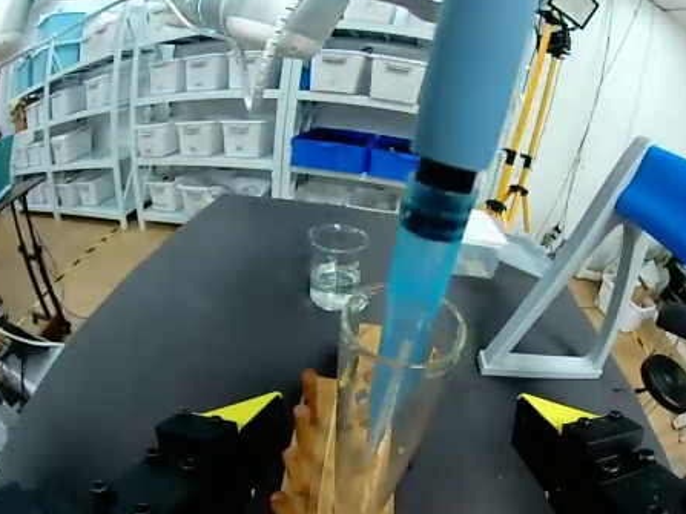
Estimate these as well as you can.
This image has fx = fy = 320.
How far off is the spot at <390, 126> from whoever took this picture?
6.9 ft

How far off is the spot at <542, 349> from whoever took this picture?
1.1 ft

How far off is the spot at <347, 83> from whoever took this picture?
4.9 ft

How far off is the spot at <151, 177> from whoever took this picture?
7.1 ft

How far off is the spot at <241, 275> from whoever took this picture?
1.4 ft

